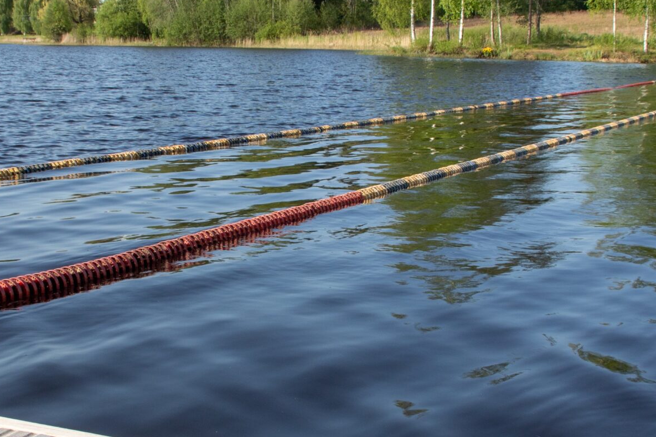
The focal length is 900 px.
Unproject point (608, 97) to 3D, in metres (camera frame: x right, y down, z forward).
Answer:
(7.55, -3.29, 24.54)

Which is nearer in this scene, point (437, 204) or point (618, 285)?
point (618, 285)

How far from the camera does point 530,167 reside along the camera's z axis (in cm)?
1232

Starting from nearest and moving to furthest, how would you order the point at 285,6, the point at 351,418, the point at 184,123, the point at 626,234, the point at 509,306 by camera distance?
the point at 351,418
the point at 509,306
the point at 626,234
the point at 184,123
the point at 285,6

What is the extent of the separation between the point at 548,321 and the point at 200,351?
2.21 m

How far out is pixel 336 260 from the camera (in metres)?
7.28

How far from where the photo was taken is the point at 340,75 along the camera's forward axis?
35959 mm

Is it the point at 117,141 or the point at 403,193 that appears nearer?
the point at 403,193

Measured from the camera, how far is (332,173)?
11.8m

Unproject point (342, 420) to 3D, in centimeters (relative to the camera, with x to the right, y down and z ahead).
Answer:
(7, 95, 423)

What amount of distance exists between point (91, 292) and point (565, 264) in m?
3.65

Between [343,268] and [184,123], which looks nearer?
[343,268]

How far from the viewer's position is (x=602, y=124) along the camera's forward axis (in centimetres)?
1727

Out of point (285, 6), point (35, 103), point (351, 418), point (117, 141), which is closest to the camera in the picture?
point (351, 418)

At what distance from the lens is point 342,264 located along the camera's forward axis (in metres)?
7.15

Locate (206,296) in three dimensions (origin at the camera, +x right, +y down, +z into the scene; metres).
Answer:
(-0.86, 0.55, 6.30)

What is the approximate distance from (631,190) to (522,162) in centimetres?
244

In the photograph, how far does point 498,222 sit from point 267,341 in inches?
156

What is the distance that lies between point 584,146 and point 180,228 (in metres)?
8.22

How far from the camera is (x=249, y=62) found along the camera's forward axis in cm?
5031

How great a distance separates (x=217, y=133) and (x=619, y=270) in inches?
452

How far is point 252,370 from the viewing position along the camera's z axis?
487 cm

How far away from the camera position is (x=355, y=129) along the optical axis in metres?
17.4
